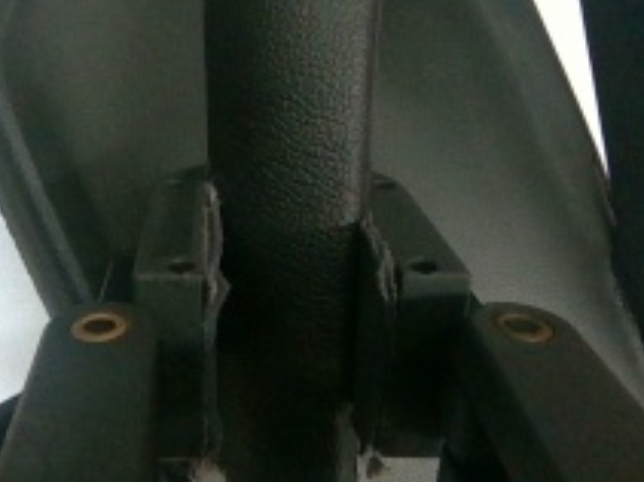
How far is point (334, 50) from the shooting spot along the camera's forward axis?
89mm

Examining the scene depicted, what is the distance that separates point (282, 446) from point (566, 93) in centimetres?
14.3

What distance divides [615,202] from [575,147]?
20mm

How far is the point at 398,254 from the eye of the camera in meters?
0.087

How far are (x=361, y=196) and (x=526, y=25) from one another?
0.403ft

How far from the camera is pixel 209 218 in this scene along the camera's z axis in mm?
90

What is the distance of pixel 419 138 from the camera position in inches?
7.42

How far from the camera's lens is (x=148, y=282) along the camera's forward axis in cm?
7.7

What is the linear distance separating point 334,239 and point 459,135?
0.358 feet

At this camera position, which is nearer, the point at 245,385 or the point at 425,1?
the point at 245,385

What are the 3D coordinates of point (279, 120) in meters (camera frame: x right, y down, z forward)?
(-0.006, -0.016, 0.090)

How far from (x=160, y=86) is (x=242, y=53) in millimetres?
85

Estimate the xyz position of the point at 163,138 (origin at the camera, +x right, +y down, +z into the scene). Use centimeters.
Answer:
(-4.1, -2.6, 16.5)

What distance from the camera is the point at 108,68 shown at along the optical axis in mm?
162

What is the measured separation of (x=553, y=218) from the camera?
199 millimetres

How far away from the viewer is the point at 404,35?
185 mm

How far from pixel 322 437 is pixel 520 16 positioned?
0.141 m

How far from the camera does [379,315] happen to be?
8.6 centimetres

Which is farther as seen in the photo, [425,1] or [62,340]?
[425,1]

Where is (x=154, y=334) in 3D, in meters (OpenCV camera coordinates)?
(-0.019, 0.010, 0.072)

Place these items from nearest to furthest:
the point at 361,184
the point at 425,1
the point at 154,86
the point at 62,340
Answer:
the point at 62,340 → the point at 361,184 → the point at 154,86 → the point at 425,1

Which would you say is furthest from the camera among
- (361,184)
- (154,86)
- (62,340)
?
(154,86)

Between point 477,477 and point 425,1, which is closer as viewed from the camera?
point 477,477
